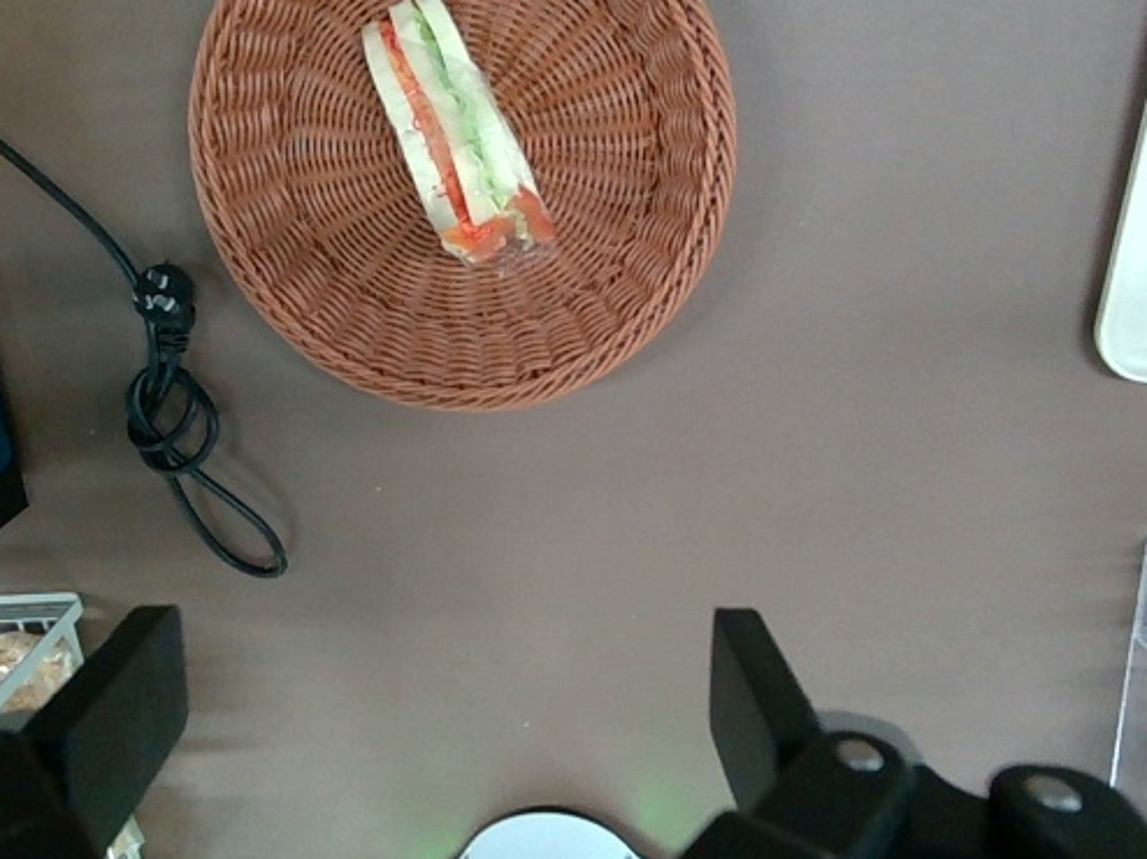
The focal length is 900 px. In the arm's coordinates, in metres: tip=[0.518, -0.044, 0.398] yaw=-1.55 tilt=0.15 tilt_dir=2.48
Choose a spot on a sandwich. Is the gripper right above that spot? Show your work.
Sandwich: pixel (456, 133)
Going straight down, the gripper lands at: (558, 243)
Offset right in the image ≈ -0.047 m
Offset up in the image ≈ 0.068 m
Image right, in the arm's axes = (cos(yaw), sin(yaw)) = (cos(-1.55), sin(-1.55)) = (0.021, -1.000)
Image up, in the arm's axes = (-sin(yaw), cos(yaw)) = (1.000, 0.021)
Move = offset right · image right + offset up · image up = -0.047 · (0.021, -1.000) + 0.068 · (1.000, 0.021) = (0.067, 0.048) m
Goal = tip + move = (0.518, -0.044) + (0.067, 0.048) = (0.585, 0.004) m
Distance to move = √(0.067² + 0.048²) = 0.082 m
Lined up (within 0.02 m)? 0.082 ≥ 0.02, so no
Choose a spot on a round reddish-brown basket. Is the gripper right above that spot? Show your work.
Round reddish-brown basket: pixel (286, 207)
Going straight down, the gripper lands at: (558, 243)
Offset right in the image ≈ -0.161 m
Offset up in the image ≈ 0.021 m
Image right, in the arm's axes = (cos(yaw), sin(yaw)) = (cos(-1.55), sin(-1.55)) = (0.021, -1.000)
Image up, in the arm's axes = (-sin(yaw), cos(yaw)) = (1.000, 0.021)
Move = offset right · image right + offset up · image up = -0.161 · (0.021, -1.000) + 0.021 · (1.000, 0.021) = (0.018, 0.161) m
Goal = tip + move = (0.518, -0.044) + (0.018, 0.161) = (0.536, 0.117) m
Distance to move = √(0.018² + 0.161²) = 0.162 m
Lined up (within 0.02 m)? 0.162 ≥ 0.02, so no
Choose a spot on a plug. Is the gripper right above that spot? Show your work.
Plug: pixel (168, 302)
Going straight down, the gripper lands at: (558, 243)
Offset right in the image ≈ -0.237 m
Offset up in the image ≈ -0.035 m
Image right, in the arm's axes = (cos(yaw), sin(yaw)) = (cos(-1.55), sin(-1.55)) = (0.021, -1.000)
Image up, in the arm's axes = (-sin(yaw), cos(yaw)) = (1.000, 0.021)
Move = offset right · image right + offset up · image up = -0.237 · (0.021, -1.000) + (-0.035) · (1.000, 0.021) = (-0.040, 0.236) m
Goal = tip + move = (0.518, -0.044) + (-0.040, 0.236) = (0.478, 0.192) m
Distance to move = √((-0.040)² + 0.236²) = 0.239 m
Lined up (within 0.02 m)? 0.239 ≥ 0.02, so no
